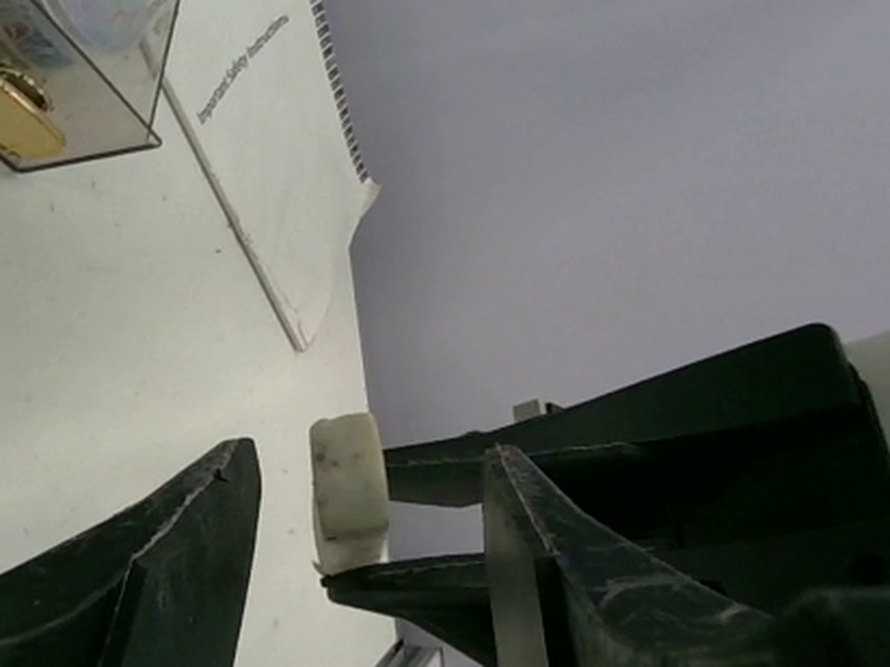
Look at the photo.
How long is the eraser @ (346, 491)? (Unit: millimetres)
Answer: 31
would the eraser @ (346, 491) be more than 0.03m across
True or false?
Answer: false
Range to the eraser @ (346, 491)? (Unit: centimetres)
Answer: 17
